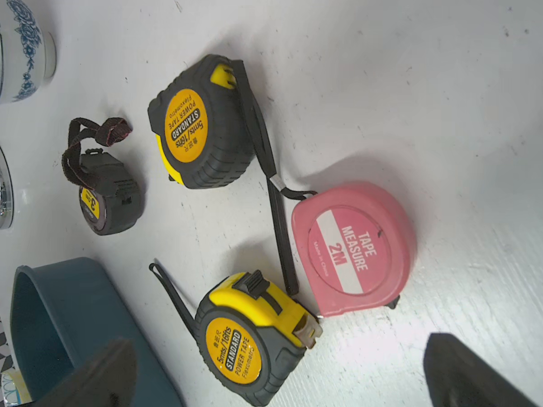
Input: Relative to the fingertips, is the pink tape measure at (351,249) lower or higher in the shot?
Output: higher
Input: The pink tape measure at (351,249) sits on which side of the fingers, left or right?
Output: right
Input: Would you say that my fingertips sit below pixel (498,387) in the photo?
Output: no
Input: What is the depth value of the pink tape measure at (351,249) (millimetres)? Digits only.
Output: 144
